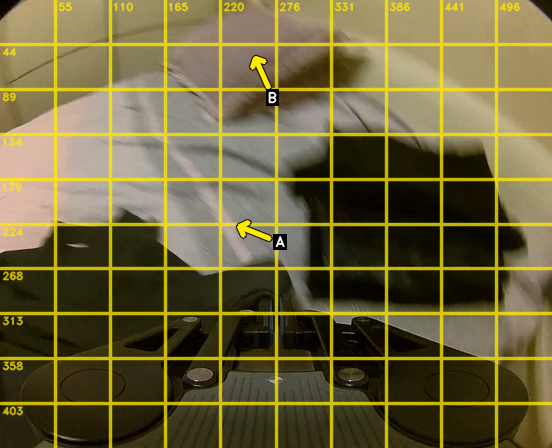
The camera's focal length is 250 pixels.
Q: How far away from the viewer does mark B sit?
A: It's roughly 23.2 inches from the lens.
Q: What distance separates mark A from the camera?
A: Approximately 14.4 inches.
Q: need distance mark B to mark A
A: ~21.3 inches
